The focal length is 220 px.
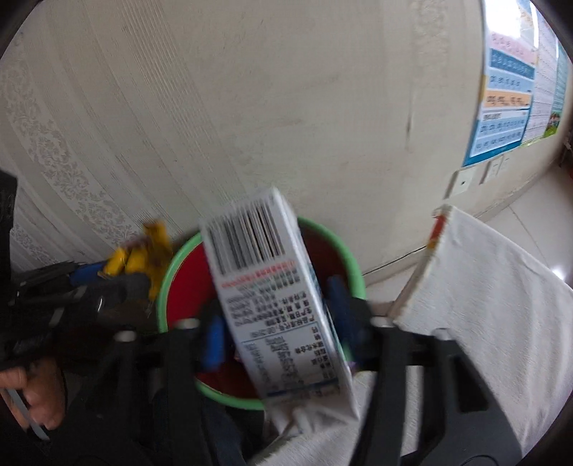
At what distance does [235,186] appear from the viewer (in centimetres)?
28.6

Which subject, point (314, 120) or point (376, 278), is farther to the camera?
point (376, 278)

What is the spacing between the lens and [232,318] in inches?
3.12

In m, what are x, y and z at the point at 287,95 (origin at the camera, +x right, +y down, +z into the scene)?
(0.002, -0.141, 0.211)

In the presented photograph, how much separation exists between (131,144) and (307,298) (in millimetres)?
251

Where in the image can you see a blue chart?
[505, 90]

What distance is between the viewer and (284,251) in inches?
3.22

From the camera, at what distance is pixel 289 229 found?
0.275 ft

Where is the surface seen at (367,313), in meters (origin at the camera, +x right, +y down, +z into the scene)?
(0.035, 0.037, 0.083)

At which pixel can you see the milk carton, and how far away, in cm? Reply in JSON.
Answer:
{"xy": [265, 251], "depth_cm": 8.2}

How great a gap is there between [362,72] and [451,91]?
7.19 inches

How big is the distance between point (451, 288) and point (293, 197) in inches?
9.93

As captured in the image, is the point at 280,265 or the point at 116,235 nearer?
the point at 280,265

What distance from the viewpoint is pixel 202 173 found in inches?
10.14

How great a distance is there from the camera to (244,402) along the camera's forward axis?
0.16 m

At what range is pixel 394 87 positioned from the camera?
22.0 centimetres

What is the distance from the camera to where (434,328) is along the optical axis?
0.18m

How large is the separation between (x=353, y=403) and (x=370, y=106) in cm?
29.6

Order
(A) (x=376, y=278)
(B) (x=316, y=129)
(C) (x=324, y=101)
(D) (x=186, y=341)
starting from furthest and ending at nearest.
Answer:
(A) (x=376, y=278), (B) (x=316, y=129), (C) (x=324, y=101), (D) (x=186, y=341)
